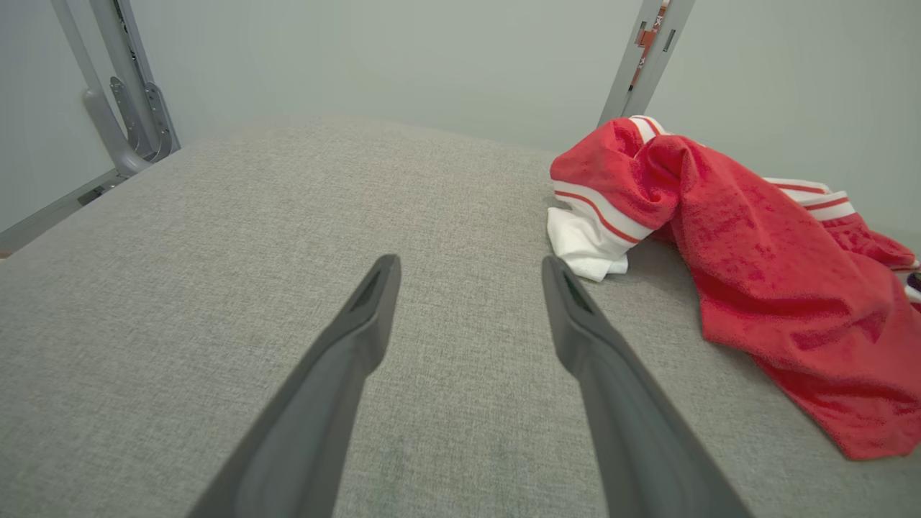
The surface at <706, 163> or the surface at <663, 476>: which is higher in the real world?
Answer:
the surface at <663, 476>
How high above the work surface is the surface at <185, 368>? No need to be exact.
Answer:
0 in
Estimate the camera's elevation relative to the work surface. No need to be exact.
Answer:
7 in
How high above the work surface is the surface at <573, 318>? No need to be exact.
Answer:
4 in
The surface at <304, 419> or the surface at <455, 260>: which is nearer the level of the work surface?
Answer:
the surface at <455, 260>
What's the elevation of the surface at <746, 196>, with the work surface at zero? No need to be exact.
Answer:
3 in
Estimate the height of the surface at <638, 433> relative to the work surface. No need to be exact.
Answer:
4 in
